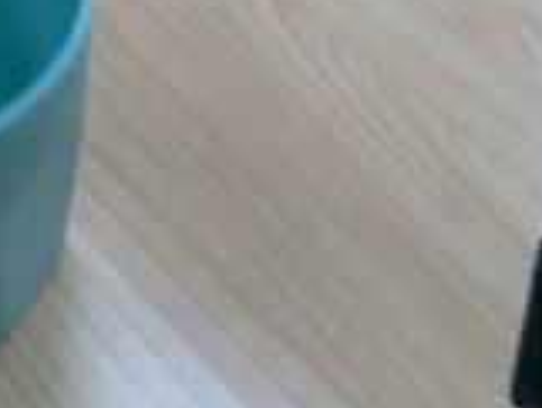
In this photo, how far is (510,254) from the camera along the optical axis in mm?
248

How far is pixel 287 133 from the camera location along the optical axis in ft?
0.839

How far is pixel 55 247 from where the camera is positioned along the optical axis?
195 mm

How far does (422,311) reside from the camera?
0.752 feet

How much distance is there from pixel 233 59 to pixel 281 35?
0.022 metres

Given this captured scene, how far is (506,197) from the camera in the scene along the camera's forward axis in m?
0.260

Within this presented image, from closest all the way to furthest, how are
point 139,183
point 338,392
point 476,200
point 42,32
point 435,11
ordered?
point 42,32 < point 338,392 < point 139,183 < point 476,200 < point 435,11

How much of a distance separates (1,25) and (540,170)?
0.604ft

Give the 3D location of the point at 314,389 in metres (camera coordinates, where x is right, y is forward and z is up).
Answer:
(0.011, 0.208, -0.051)

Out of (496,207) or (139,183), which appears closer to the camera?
(139,183)

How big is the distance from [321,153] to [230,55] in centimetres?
5.1

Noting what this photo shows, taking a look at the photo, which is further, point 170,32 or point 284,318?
point 170,32

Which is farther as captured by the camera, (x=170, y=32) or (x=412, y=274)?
(x=170, y=32)

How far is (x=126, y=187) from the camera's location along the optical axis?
230 mm

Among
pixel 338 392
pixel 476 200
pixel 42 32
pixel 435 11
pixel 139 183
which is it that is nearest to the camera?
pixel 42 32

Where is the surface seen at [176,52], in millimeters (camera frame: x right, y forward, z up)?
(-35, 266, 55)

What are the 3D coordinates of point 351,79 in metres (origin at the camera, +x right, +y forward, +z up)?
(0.027, 0.275, 0.044)

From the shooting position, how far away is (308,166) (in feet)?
0.819

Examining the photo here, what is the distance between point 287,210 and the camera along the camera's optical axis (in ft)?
0.783

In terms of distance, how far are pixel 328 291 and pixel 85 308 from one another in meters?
0.072

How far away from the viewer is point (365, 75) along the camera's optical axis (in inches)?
10.92

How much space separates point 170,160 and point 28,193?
0.102 m
